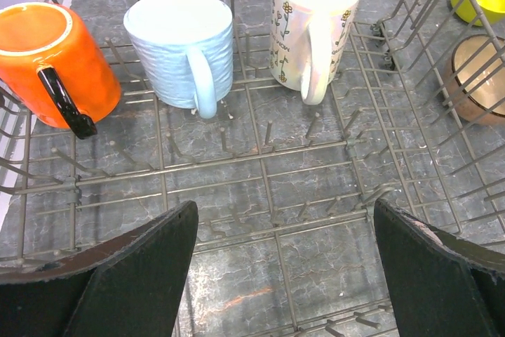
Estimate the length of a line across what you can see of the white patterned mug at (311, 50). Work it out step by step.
True size ≈ 8.0 cm
Edge pixels: (270, 49), (341, 52)
Size in pixels = √((341 - 270)² + (52 - 49)²) = 71 px
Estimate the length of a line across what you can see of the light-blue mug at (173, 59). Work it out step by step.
True size ≈ 8.8 cm
Edge pixels: (140, 59), (232, 59)
Size in pixels = 232 - 140 = 92 px
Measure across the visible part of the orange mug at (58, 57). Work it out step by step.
True size ≈ 8.6 cm
Edge pixels: (19, 97), (87, 30)
Size in pixels = √((87 - 19)² + (97 - 30)²) = 95 px
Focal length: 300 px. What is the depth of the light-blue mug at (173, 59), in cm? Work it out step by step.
Depth = focal length × true size / size in pixels = 300 × 8.8 / 92 = 28.7 cm
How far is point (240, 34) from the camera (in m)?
0.441
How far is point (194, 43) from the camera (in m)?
0.271
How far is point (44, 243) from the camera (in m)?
0.318
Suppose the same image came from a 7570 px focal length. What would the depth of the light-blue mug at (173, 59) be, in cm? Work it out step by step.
Depth = focal length × true size / size in pixels = 7570 × 8.8 / 92 = 724.1 cm
